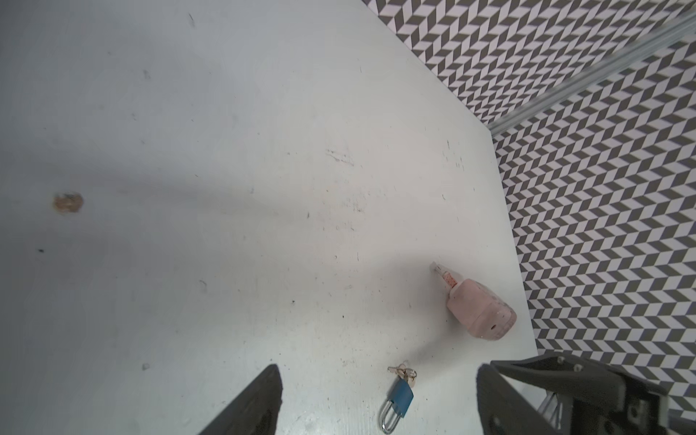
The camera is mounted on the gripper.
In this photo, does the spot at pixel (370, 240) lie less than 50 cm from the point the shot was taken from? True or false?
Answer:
true
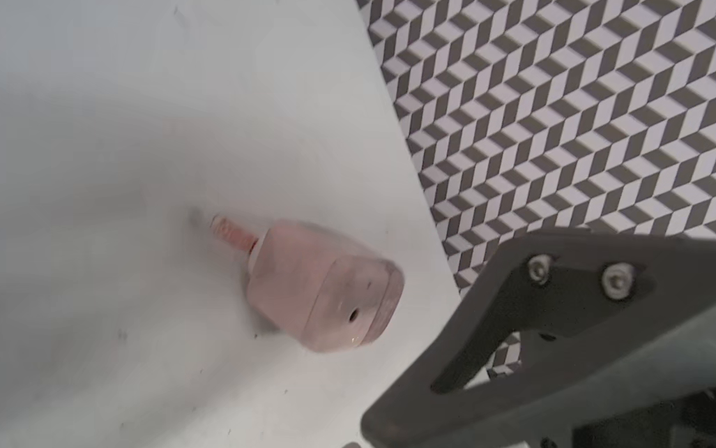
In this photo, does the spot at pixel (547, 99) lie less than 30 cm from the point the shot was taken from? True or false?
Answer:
false
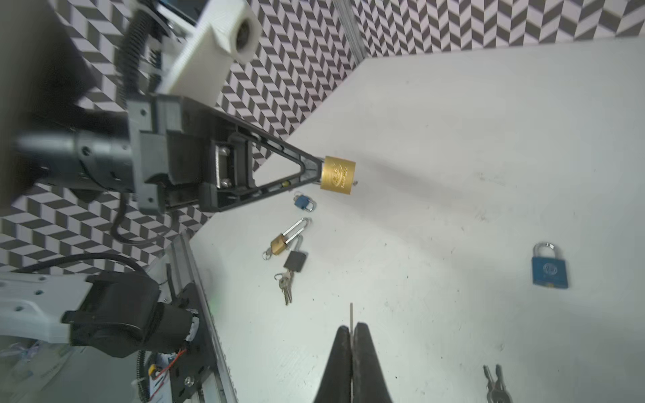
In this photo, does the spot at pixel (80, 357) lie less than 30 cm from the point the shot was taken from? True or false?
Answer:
false
